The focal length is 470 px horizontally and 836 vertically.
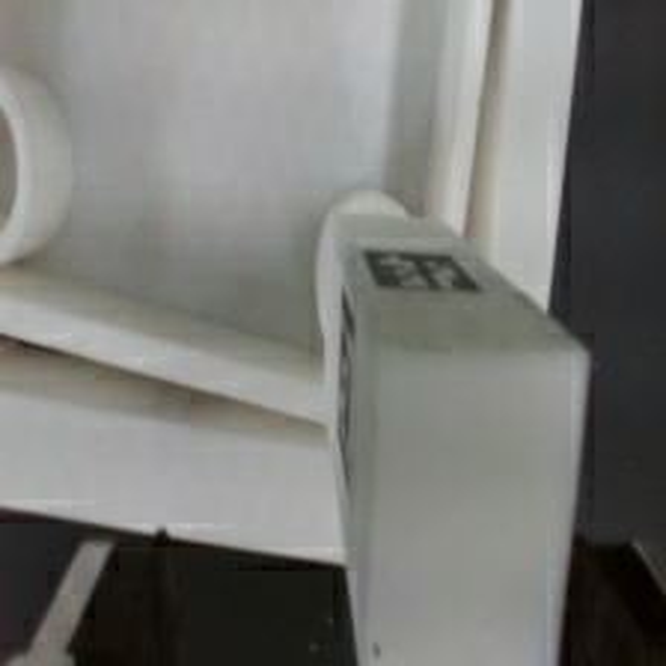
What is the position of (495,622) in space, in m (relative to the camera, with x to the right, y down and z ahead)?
(0.024, 0.026, 0.073)

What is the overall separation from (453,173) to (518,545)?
83mm

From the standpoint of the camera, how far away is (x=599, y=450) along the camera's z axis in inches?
7.08

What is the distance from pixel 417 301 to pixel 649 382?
0.463 ft

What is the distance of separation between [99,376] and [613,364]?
0.179 meters

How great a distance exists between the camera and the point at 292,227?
6.38 inches

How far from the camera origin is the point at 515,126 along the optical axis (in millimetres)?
137

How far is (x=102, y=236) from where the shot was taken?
15.7 cm

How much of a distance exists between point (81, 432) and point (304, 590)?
0.274 ft

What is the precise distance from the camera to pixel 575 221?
171 mm

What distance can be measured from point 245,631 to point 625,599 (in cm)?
13.7

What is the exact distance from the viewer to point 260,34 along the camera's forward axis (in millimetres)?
156

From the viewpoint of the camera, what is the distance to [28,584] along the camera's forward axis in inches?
6.70

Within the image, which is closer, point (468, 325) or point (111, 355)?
point (468, 325)

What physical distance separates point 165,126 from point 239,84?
26mm

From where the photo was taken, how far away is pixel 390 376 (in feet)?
0.225

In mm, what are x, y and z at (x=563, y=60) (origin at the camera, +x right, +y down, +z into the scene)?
(65, -43, 136)

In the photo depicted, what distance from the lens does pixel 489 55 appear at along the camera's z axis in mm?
137

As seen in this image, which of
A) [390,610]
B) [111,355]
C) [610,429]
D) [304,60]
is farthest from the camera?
[610,429]

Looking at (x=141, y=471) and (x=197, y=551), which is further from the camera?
(x=197, y=551)

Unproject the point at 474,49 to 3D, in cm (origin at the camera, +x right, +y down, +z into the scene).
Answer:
(4.0, -4.6, 13.9)

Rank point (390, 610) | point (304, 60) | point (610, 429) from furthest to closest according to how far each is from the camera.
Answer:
point (610, 429)
point (304, 60)
point (390, 610)
